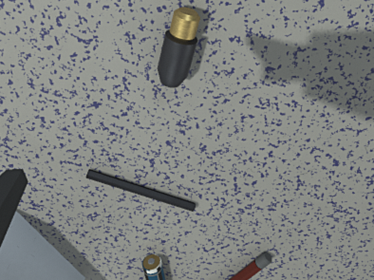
Question: Along the gripper's forward direction, how far do the fingertips have left to the block? Measure in inches. Round it. Number only.
Answer: 3

Question: Relative to my fingertips, how far to the side is the block? Measure in inches. Round it. Number only. Use signs: + is right.
Answer: -5

Question: does the gripper's pointing line pass within 0.5 inches of the plug
(yes/no)
Answer: No

Question: Would the hand remain short of the plug following a 2 inches forward move along its axis? (yes/no)
Answer: Yes

Question: How much more forward travel do the fingers need to be level with the driver bit? Measure in inches. Round it. Number only.
Answer: 5

Question: Where is the driver bit left-right relative to the gripper fingers, and how far? Measure in inches. Round it. Number only. Use signs: + is right.
Answer: -2

